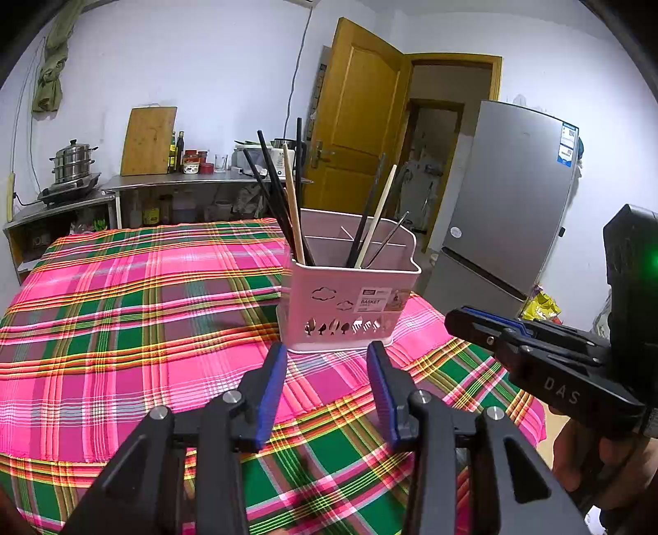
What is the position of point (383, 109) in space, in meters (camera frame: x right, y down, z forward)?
(0.441, -1.316, 1.558)

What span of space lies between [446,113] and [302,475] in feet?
12.17

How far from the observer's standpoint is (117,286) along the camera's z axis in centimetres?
29.7

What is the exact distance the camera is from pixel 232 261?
43.4 cm

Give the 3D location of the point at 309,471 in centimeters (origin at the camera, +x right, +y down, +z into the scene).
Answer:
(-1.3, 15.1, 16.3)

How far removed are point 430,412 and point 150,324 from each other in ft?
1.04

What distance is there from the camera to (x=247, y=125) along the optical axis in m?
1.42

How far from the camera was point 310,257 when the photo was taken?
0.27 metres

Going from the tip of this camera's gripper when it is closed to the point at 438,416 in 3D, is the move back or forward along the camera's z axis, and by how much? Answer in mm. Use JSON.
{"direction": "back", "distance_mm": 65}

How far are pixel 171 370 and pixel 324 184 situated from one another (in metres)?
1.60

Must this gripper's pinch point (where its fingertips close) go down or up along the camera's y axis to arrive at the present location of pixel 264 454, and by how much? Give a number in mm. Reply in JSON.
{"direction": "down", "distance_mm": 105}

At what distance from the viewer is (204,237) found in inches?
20.23

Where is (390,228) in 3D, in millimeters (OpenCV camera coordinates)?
(89, -75, 333)

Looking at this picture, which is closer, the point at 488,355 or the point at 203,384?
the point at 203,384

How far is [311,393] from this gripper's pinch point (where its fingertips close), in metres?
0.13

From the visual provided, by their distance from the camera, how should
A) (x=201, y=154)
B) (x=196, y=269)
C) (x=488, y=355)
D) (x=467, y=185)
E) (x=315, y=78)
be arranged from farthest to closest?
(x=315, y=78) > (x=201, y=154) > (x=467, y=185) > (x=196, y=269) > (x=488, y=355)

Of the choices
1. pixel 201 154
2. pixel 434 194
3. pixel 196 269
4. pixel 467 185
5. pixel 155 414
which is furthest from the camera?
pixel 434 194

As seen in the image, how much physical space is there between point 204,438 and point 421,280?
2.42 metres

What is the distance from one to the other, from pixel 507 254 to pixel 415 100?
9.575ft

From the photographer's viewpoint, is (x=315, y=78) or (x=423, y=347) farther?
(x=315, y=78)

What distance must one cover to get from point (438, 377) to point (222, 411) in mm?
284

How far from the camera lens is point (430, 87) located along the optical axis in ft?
7.58

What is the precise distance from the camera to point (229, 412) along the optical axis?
0.07 meters

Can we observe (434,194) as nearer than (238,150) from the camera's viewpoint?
No

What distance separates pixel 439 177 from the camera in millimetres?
3469

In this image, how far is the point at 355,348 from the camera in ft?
1.00

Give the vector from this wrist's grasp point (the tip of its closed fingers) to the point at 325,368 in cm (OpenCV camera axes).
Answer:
(0.1, 5.8, 13.7)
